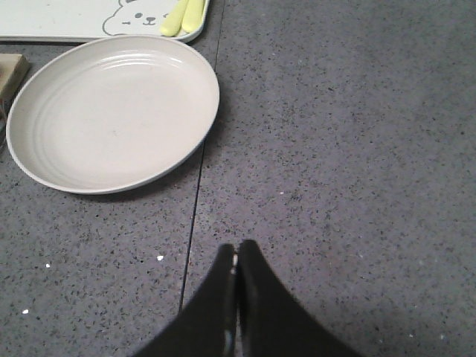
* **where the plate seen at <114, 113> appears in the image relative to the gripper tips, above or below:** above
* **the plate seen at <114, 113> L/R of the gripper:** left
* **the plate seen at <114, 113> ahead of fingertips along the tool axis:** 26.7 cm
